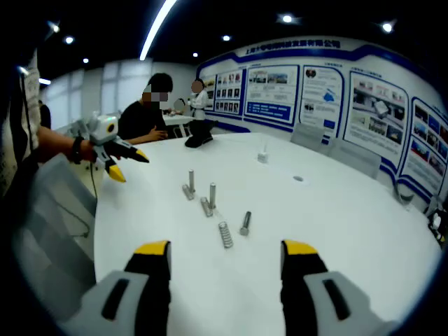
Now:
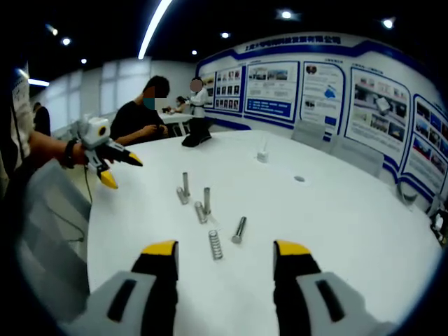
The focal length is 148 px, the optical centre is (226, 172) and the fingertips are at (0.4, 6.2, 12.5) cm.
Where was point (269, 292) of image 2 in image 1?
[275, 292]
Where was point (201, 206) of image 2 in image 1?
[206, 201]
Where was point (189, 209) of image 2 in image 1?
[195, 204]
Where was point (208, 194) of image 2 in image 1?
[214, 191]
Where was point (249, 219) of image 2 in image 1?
[253, 214]
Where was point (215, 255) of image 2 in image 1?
[226, 244]
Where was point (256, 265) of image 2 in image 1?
[262, 256]
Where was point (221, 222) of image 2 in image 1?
[225, 216]
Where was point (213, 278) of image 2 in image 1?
[222, 267]
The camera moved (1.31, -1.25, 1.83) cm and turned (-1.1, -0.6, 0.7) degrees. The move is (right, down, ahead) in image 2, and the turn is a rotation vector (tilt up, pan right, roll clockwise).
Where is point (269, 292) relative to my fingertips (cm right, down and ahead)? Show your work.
Match in image 1: (275, 292)
Lens distortion: too large to triangulate
Estimated depth ≈ 14.4 cm
Right of the camera ≈ 5.8 cm
Down from the camera ≈ 16.2 cm
Offset = (right, down, depth) - fingertips = (5.8, 16.2, 14.4) - (0.4, 6.2, 12.5) = (5.4, 10.0, 1.9) cm
Between the fingers? no
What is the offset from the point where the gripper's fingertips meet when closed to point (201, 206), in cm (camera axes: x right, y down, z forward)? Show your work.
Match in image 1: (206, 201)
Lens distortion: small
Without the rotation = (206, 201) rotated by (1.1, 0.6, -0.7) degrees = (208, 198)
Shift in y = 198 - 206 = -8 px, too small to triangulate
Estimated depth ≈ 29.3 cm
Right of the camera ≈ -5.1 cm
Down from the camera ≈ 6.8 cm
Offset = (right, down, depth) - fingertips = (-5.1, 6.8, 29.3) - (0.4, 6.2, 12.5) = (-5.5, 0.6, 16.8) cm
Between the fingers? no
